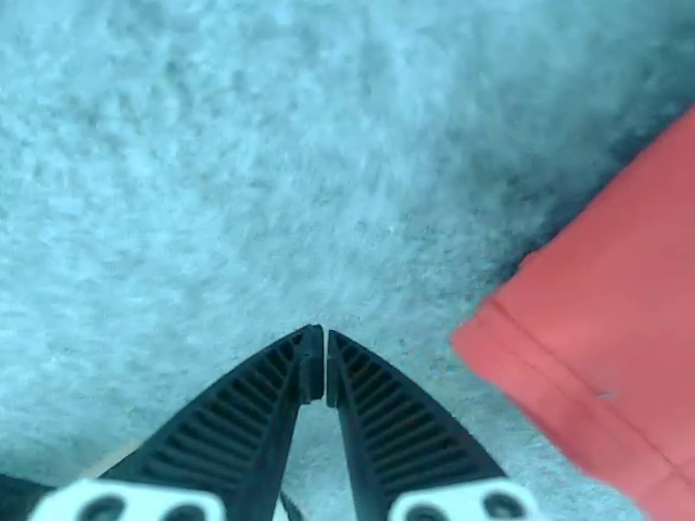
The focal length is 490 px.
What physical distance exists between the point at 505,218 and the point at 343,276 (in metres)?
0.062

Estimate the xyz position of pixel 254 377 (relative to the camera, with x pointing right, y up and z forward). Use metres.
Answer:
(-0.023, -0.026, 0.109)

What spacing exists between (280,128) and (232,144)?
17 millimetres

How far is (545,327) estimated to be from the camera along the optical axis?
14.2 centimetres

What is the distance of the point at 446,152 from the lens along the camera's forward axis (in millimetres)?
161

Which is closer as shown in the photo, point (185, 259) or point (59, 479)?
point (185, 259)

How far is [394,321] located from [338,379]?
7.6cm

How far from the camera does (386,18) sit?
0.144 meters

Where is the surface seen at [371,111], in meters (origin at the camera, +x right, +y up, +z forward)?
(0.004, 0.048, 0.156)

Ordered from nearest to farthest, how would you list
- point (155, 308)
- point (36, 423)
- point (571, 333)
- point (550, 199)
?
point (571, 333)
point (550, 199)
point (155, 308)
point (36, 423)

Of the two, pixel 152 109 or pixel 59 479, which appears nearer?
pixel 152 109

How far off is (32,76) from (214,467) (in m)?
0.142

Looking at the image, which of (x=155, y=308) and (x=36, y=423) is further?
(x=36, y=423)

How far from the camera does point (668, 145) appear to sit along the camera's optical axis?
0.448ft

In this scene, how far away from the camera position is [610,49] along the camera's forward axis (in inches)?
5.71

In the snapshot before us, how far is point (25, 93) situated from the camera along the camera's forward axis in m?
0.157

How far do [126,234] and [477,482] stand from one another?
0.151m

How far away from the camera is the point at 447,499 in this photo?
2.90 inches

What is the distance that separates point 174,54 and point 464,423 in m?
0.182

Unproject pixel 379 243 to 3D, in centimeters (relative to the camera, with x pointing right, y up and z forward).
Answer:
(0.8, 0.6, 17.7)

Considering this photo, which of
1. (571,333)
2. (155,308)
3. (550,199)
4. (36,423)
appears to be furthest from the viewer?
(36,423)

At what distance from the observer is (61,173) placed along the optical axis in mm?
169

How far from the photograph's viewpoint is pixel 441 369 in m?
0.202
